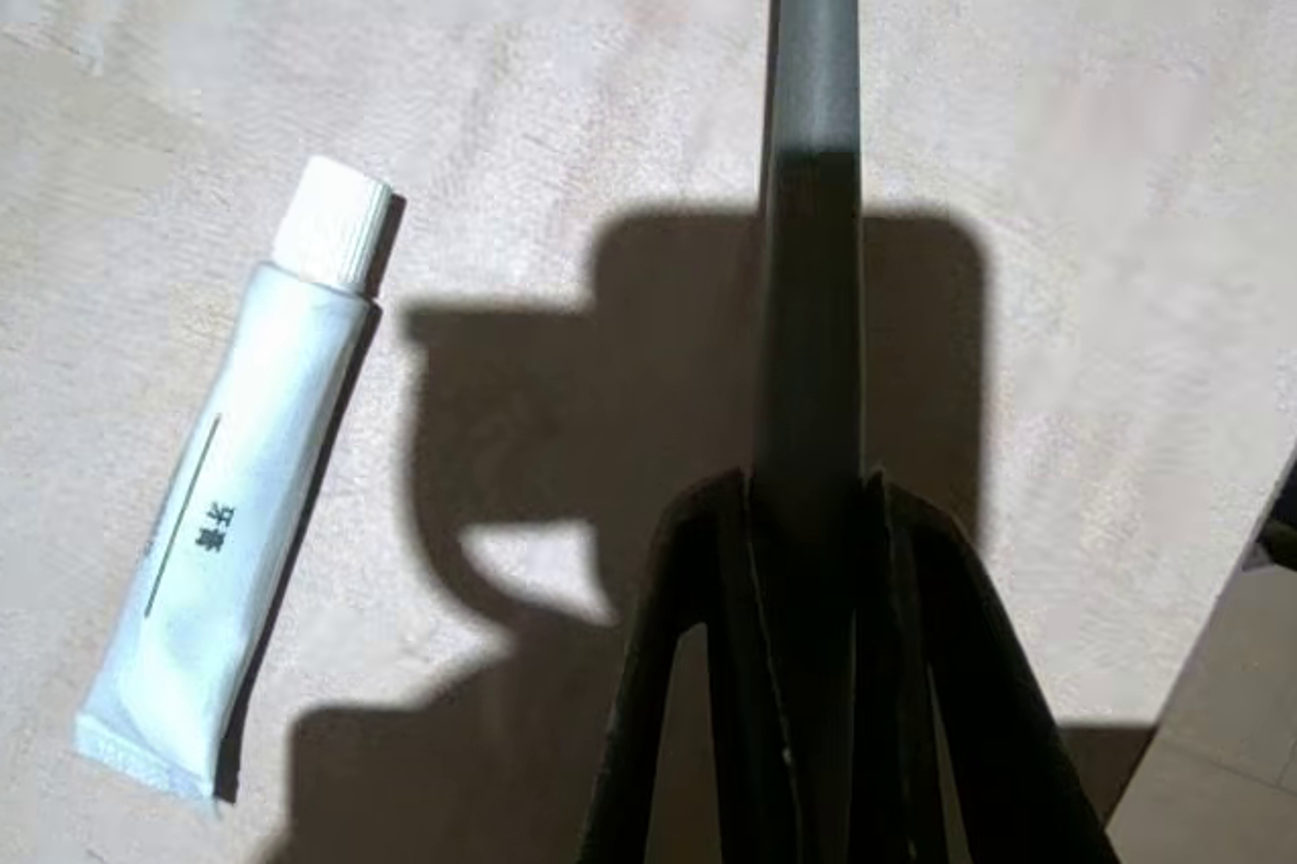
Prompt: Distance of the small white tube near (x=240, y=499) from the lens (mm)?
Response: 139 millimetres

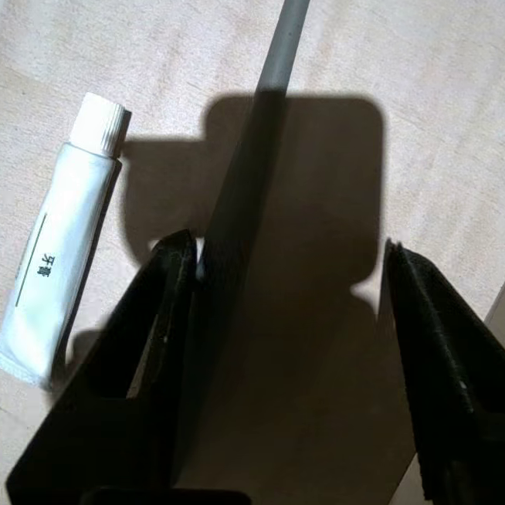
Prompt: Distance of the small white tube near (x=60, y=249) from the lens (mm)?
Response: 116 millimetres

